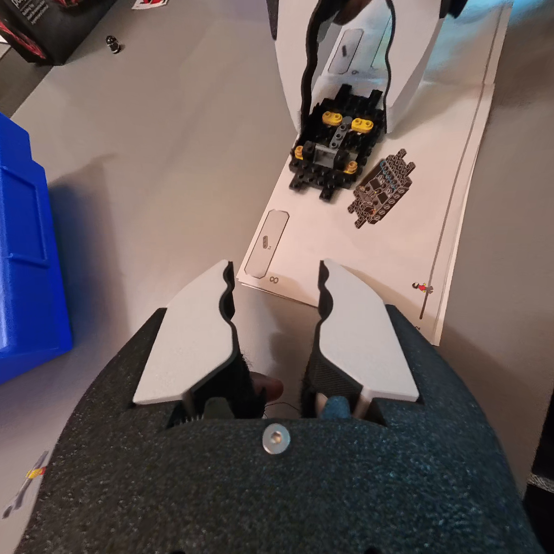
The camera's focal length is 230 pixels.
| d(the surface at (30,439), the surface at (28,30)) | 42.7 cm |
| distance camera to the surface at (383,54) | 19.6 cm |
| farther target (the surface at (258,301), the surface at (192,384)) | the surface at (258,301) |
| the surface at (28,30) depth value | 26.8 cm |
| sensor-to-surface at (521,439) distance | 11.3 cm |
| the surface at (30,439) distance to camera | 16.5 cm |
